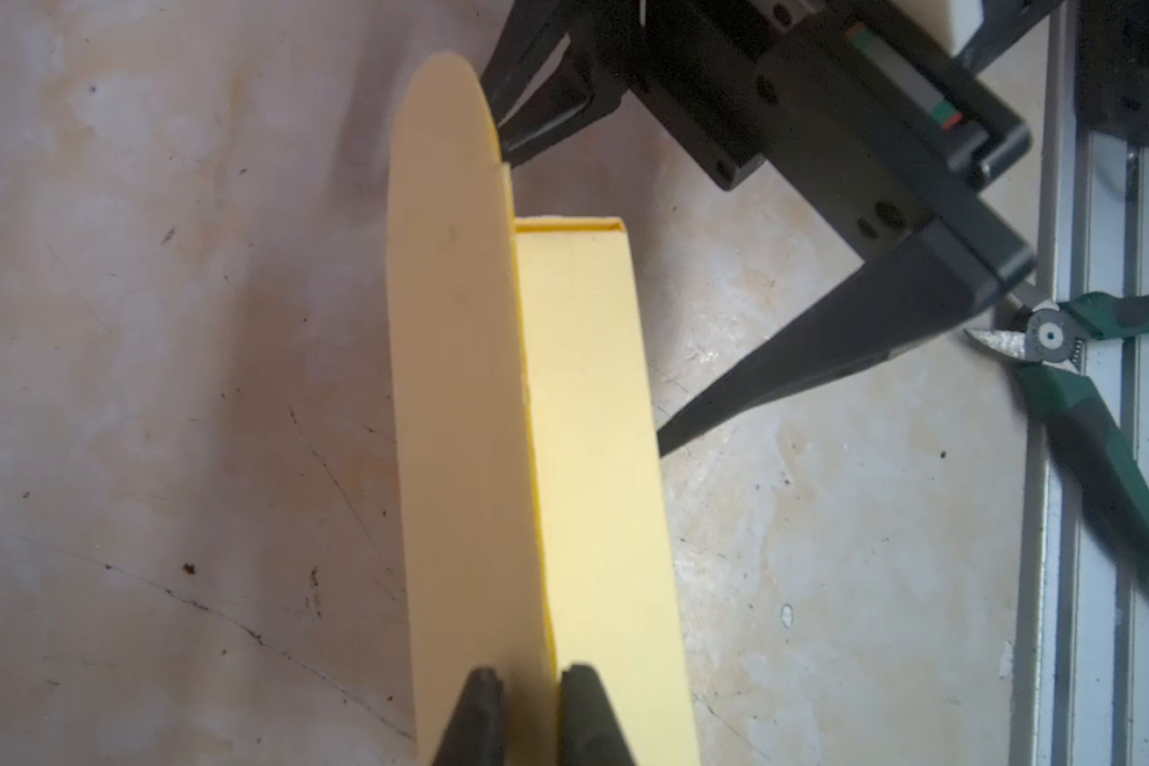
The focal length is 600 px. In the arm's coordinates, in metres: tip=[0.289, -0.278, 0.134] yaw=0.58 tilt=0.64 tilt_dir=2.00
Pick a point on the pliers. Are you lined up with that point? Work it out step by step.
Pliers: pixel (1060, 324)
Going straight down, the gripper lands at: (527, 708)
Gap right in the image ≈ 0.248 m
Gap up in the image ≈ 0.091 m
Image right, in the arm's axes = (cos(yaw), sin(yaw)) = (cos(0.58), sin(0.58)) = (0.836, 0.548)
Image up, in the arm's axes = (-sin(yaw), cos(yaw)) = (-0.548, 0.836)
Move = gap right × image right + gap up × image up = 0.248 × (0.836, 0.548) + 0.091 × (-0.548, 0.836) = (0.157, 0.212) m
Target = tip + move = (0.289, -0.278) + (0.157, 0.212) = (0.446, -0.066) m
Length of the move = √(0.157² + 0.212²) = 0.264 m
Lined up (within 0.02 m)? 0.264 ≥ 0.02, so no
